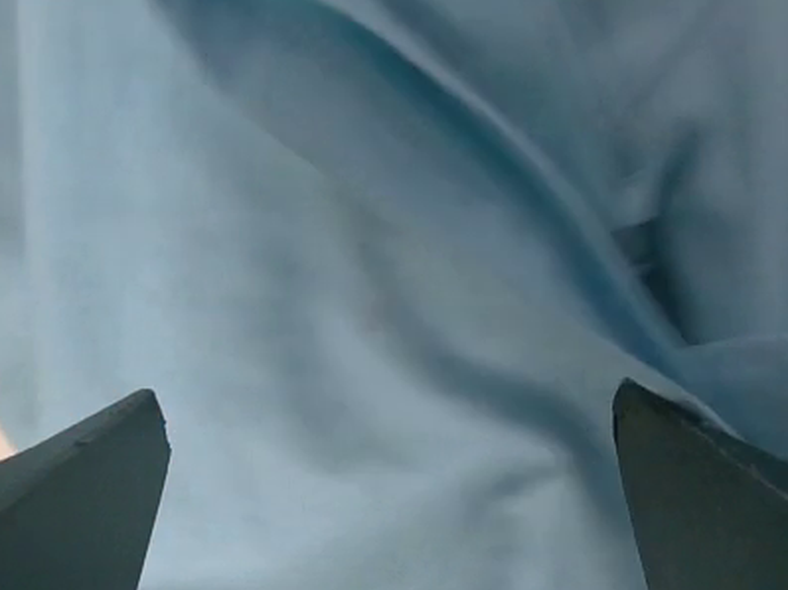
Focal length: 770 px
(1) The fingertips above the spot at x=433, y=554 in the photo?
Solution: Yes.
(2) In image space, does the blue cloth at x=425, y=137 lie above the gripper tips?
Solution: Yes.
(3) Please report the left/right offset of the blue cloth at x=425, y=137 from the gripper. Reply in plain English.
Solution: Something like 0.7 centimetres to the right.
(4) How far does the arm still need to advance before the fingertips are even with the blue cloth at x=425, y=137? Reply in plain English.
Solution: 4.7 centimetres along the approach axis.
